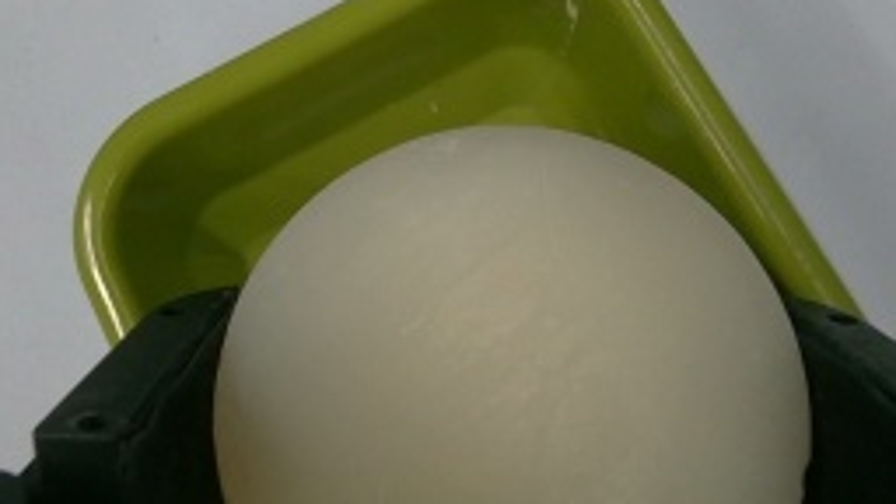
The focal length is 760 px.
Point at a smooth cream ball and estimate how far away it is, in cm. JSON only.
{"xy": [509, 400], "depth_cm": 6.9}
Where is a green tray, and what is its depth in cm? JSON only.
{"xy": [516, 33], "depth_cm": 12.4}
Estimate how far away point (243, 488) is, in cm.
7.6
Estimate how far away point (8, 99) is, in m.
0.155
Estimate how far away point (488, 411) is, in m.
0.069
